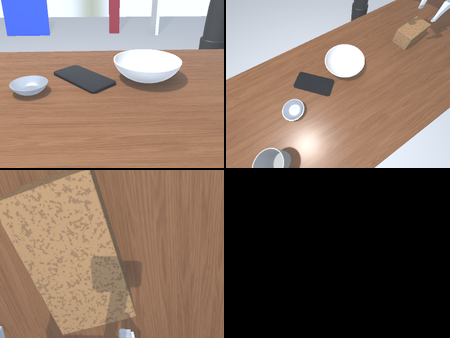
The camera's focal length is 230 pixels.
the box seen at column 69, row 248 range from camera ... 18.1 cm
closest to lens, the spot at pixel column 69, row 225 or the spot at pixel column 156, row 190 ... The spot at pixel column 69, row 225
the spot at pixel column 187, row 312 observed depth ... 30.7 cm
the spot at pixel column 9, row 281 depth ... 27.0 cm
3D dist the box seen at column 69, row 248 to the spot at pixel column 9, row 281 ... 13.3 cm
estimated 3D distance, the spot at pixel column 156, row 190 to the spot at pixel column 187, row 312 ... 16.7 cm
